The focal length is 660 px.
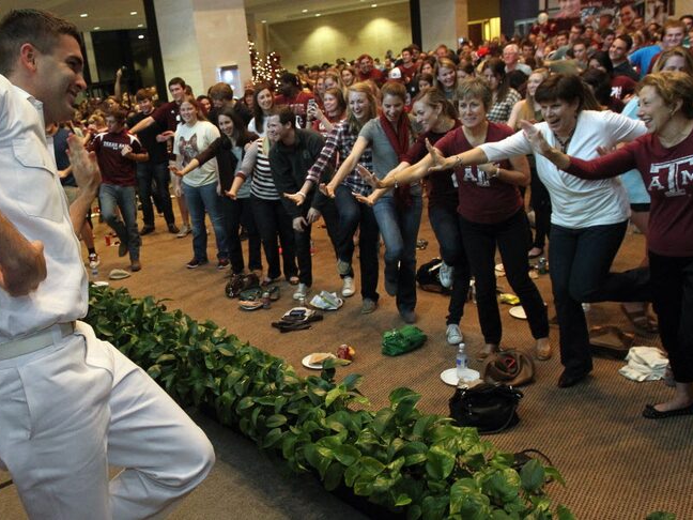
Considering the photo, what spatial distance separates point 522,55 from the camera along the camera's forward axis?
35.0 ft

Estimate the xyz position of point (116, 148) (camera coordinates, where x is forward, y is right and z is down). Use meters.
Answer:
(7.35, -2.58, -1.25)

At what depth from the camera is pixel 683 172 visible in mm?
3047

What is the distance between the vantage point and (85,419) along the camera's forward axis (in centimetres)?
174

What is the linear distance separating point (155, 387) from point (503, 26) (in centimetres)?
2335

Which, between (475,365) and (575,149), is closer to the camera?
(575,149)

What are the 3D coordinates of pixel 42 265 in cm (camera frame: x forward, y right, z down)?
(158, -74, 1)

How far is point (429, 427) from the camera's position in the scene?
2831 mm

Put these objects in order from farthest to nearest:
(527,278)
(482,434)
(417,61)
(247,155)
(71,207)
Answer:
(417,61) → (247,155) → (527,278) → (482,434) → (71,207)

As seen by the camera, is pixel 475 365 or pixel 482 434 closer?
pixel 482 434

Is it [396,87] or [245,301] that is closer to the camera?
[396,87]

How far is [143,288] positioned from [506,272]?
4207mm

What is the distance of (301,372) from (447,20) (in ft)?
49.2

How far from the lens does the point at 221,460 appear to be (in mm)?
3471

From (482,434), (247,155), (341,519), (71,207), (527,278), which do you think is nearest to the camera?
(71,207)

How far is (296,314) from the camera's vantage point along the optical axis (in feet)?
17.8

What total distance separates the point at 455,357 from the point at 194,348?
173cm

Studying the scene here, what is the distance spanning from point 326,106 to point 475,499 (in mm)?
4110

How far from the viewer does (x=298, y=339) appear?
512 centimetres

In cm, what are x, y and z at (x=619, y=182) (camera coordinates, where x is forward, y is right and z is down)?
(363, 147, -42)

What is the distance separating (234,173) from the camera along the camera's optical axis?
21.8ft

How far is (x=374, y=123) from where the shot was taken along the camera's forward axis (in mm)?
4786

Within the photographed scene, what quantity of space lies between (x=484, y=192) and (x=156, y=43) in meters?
11.2
